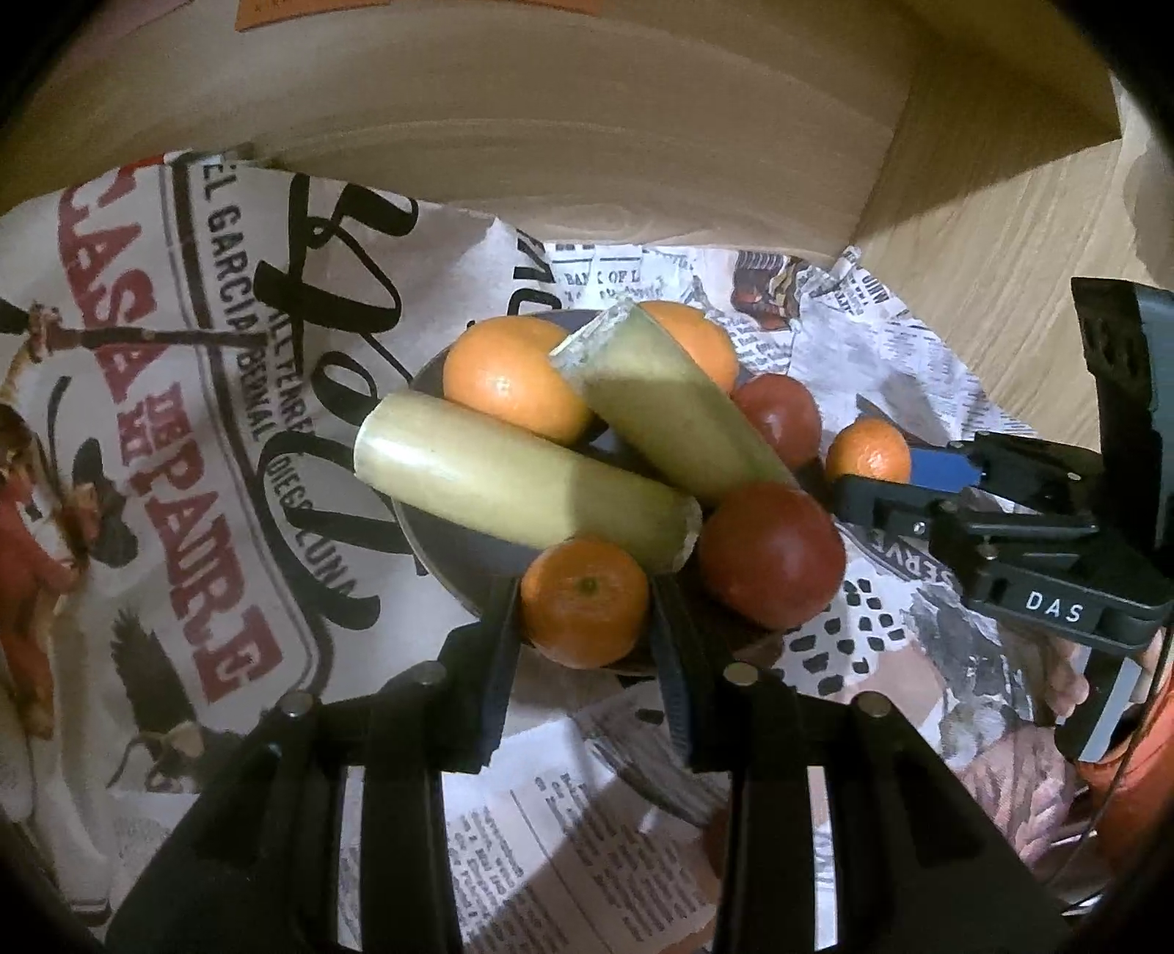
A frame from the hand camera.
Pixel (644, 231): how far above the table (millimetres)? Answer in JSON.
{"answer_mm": 36}
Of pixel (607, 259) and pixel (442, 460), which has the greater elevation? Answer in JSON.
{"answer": "pixel (442, 460)"}
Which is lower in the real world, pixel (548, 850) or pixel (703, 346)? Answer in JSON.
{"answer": "pixel (548, 850)"}
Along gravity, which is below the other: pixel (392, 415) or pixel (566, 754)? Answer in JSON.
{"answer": "pixel (566, 754)"}
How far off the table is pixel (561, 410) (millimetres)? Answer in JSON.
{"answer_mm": 40}
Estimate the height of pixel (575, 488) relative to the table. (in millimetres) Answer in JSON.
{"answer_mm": 38}
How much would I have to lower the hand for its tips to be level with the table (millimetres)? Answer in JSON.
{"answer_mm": 29}
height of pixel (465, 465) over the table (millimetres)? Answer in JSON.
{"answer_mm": 43}
